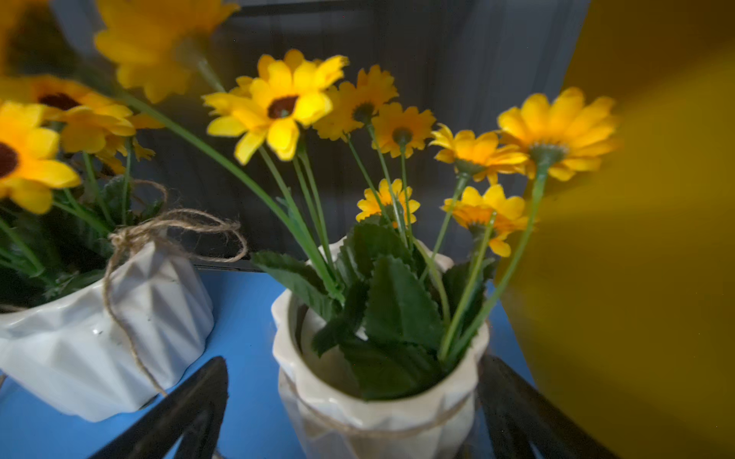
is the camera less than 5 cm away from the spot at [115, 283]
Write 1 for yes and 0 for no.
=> 0
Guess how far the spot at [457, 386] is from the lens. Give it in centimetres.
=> 9.1 cm
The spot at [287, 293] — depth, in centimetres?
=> 12.1 cm
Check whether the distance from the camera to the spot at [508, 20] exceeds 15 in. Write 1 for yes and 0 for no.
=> 0
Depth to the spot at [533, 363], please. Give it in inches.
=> 6.4 in
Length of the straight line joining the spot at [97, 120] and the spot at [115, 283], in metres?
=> 0.076 m
